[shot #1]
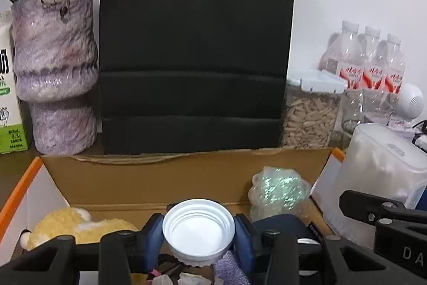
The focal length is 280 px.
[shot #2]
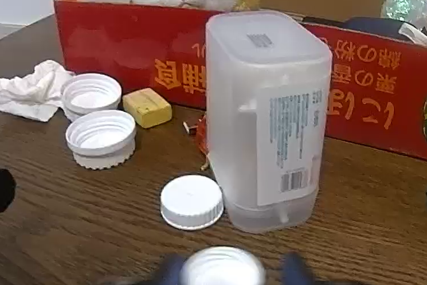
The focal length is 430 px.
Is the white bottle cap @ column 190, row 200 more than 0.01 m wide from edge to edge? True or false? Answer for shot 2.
True.

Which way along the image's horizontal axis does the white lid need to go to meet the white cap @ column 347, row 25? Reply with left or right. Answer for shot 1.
right

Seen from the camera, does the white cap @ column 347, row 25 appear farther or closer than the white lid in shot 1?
farther

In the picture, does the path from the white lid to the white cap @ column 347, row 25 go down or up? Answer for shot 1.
up

